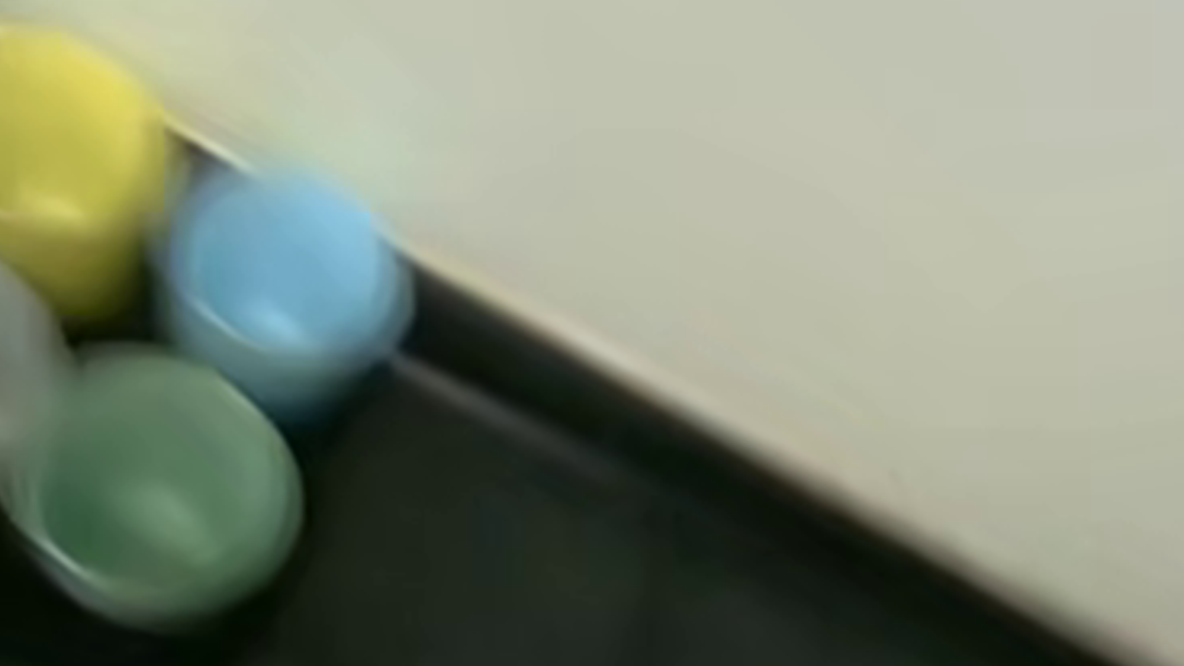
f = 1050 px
<question>If a laser dot intended for the blue cup at pixel (x=287, y=300) fell on the yellow cup at pixel (x=24, y=127), would the dot be off to the right or left of where it should be?</question>
<answer>Left.</answer>
<question>If the column index for the yellow cup at pixel (x=24, y=127) were accidentally copied from the blue cup at pixel (x=287, y=300), would it be too small or too large, with columns numbered left to right?</question>
<answer>Too large.</answer>
<question>Which of the blue cup at pixel (x=287, y=300) or the yellow cup at pixel (x=24, y=127) survives longer if the picture is cropped downward from its top?</question>
<answer>The blue cup.</answer>
